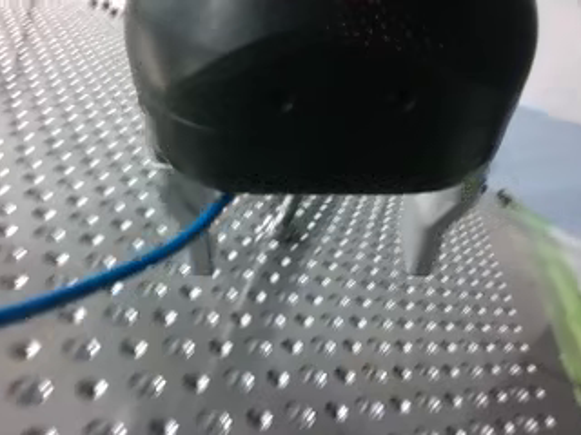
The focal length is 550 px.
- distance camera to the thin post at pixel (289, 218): 0.270 m
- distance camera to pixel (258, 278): 0.220 m
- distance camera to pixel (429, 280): 0.303 m
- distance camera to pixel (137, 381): 0.140 m
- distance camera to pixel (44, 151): 0.243 m
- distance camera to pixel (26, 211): 0.192 m
